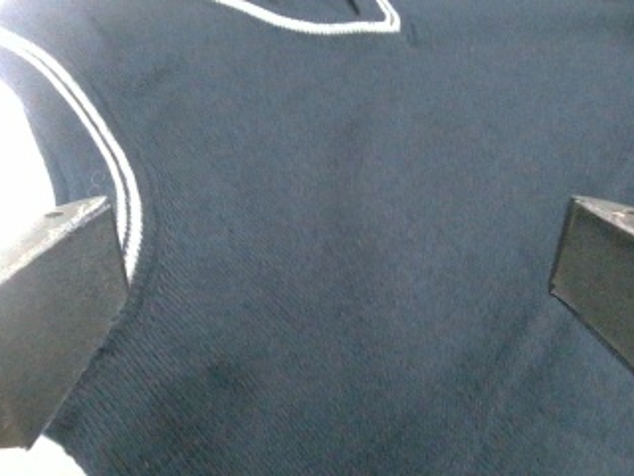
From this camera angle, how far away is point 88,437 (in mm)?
114

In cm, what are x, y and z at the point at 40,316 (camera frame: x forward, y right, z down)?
(6.4, -4.1, 1.2)

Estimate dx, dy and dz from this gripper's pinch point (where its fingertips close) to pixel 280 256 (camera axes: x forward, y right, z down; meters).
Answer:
(0.049, -0.018, 0.011)

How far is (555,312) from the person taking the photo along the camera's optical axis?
6.36 inches

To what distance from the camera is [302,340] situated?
0.453ft

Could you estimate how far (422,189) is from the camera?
190mm

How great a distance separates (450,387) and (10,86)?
0.225 meters

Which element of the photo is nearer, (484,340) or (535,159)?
(484,340)

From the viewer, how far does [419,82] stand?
244 mm

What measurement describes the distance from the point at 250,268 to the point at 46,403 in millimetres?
90

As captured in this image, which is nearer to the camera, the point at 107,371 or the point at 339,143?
the point at 107,371

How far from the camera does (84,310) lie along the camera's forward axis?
0.075m

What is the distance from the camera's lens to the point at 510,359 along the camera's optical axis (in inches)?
5.87

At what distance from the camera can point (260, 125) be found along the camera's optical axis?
0.202 m

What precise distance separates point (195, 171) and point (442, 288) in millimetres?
109

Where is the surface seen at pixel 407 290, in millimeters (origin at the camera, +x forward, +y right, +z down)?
(156, 33, 19)

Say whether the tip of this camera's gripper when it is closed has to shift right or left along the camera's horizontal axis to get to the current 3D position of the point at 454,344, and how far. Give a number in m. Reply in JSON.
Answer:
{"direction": "right", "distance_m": 0.042}

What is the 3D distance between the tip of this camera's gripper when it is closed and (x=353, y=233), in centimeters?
6.1

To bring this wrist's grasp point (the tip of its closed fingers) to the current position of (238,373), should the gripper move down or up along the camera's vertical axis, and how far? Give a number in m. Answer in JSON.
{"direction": "down", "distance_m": 0.045}

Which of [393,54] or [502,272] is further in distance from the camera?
[393,54]

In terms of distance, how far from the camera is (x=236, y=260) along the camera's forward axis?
15.3 cm

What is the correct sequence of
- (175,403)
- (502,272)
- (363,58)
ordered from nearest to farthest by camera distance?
(175,403) < (502,272) < (363,58)

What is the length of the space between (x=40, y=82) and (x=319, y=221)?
0.147m

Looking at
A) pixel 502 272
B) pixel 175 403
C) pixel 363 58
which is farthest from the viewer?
pixel 363 58

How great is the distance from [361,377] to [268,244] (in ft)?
0.189

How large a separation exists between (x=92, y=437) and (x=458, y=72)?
0.833 feet

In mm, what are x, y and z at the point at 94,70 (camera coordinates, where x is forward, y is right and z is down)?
(210, -109, -82)
